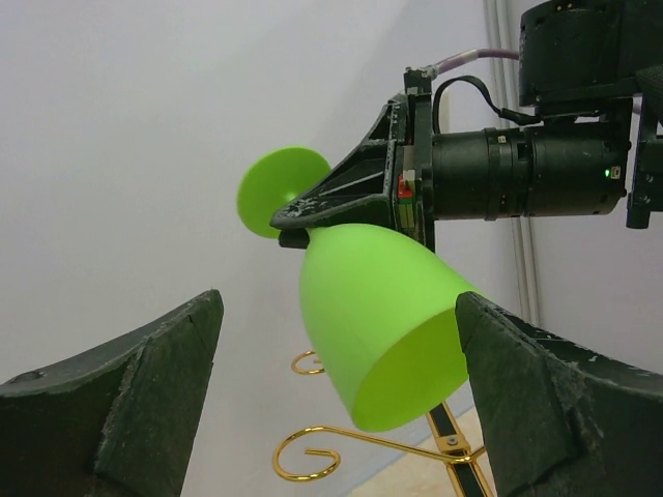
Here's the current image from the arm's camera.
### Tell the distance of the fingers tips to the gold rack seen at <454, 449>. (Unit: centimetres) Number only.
17.7

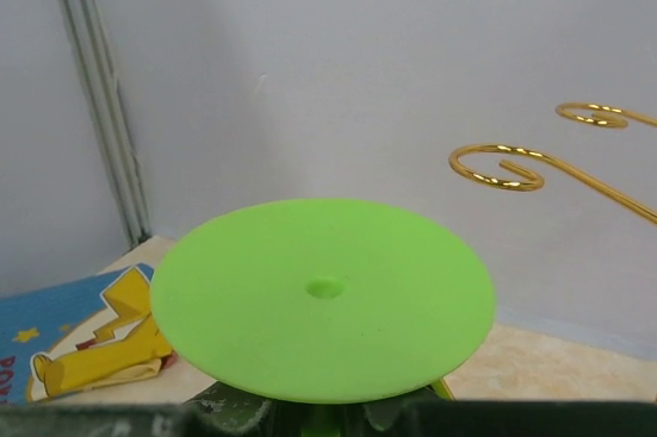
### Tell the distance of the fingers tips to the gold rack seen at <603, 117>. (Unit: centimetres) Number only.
42.3

